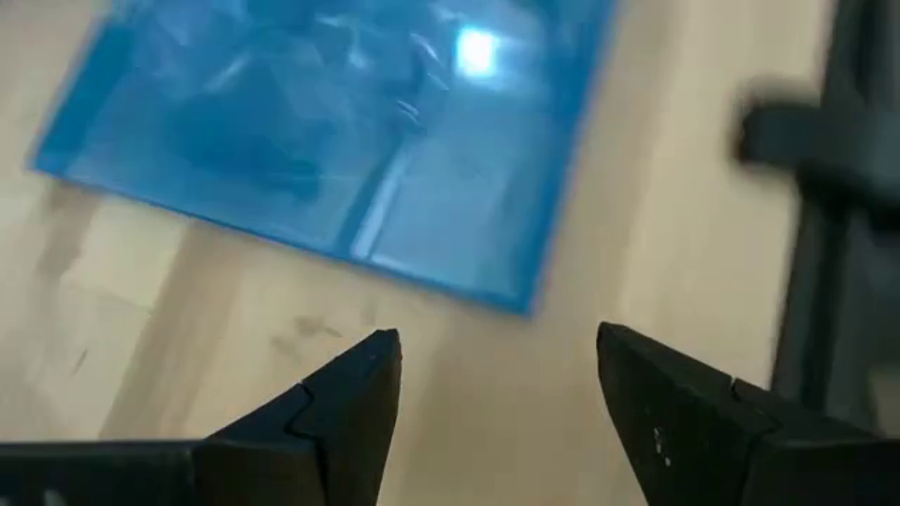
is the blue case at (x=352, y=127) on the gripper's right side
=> No
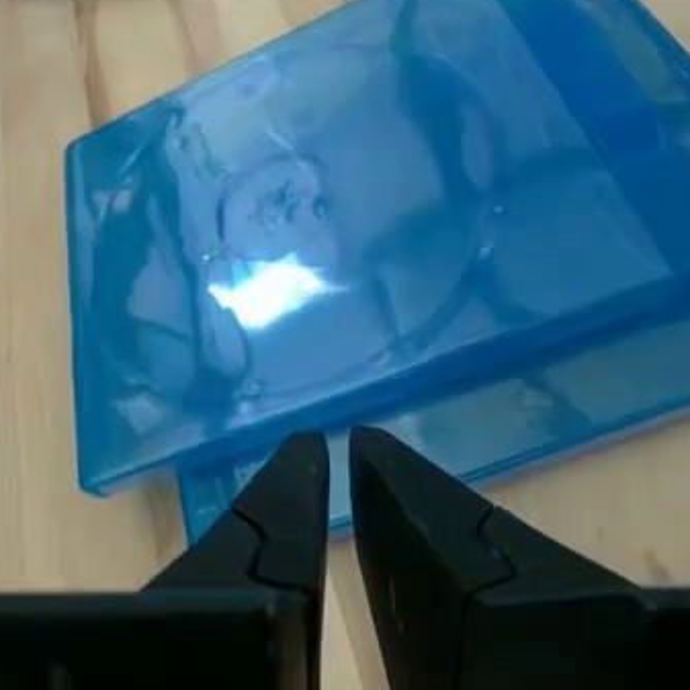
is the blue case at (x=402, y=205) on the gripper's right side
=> Yes
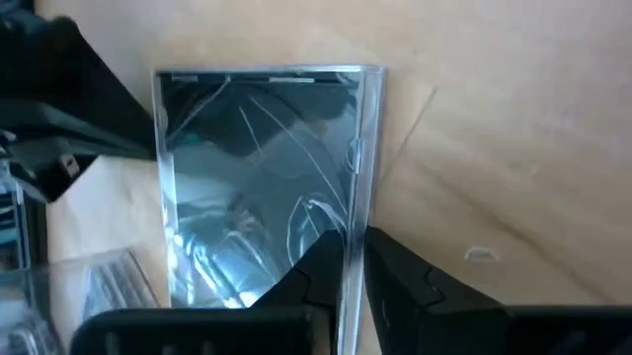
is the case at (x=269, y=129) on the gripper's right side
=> No
